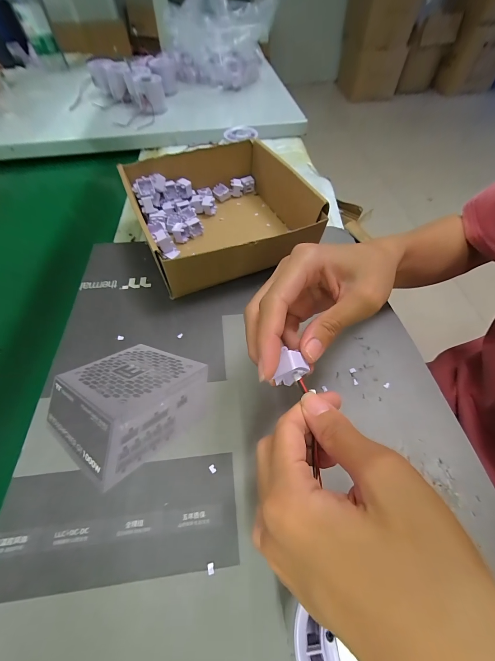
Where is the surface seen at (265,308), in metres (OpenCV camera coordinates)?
(0.011, -0.013, 0.156)

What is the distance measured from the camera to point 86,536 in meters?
0.18

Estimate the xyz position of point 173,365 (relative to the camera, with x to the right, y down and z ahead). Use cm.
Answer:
(-7.3, 3.5, 25.8)

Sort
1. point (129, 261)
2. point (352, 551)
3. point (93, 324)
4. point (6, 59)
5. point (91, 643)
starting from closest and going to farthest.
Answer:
1. point (352, 551)
2. point (91, 643)
3. point (93, 324)
4. point (129, 261)
5. point (6, 59)

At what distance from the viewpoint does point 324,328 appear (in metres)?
0.17

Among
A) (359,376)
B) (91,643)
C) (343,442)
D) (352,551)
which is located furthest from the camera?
(359,376)

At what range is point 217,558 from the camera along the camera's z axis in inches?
7.06

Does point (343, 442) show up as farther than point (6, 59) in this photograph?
No

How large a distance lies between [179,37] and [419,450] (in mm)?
897

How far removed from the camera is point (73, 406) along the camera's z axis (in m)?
0.23

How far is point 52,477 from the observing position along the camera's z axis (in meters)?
0.20

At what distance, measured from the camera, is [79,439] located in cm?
21.7

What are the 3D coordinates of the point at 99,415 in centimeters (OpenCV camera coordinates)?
(-13.0, 7.5, 22.8)

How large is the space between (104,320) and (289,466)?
25.8 cm

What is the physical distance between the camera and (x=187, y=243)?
36.0 cm

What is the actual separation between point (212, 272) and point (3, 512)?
0.846ft

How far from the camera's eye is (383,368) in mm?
256

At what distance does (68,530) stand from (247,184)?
46.2cm

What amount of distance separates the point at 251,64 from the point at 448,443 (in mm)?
902

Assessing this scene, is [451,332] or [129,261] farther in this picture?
[451,332]

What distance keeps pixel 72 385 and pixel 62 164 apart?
542mm

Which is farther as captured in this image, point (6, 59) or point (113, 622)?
point (6, 59)

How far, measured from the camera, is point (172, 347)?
26.9 cm
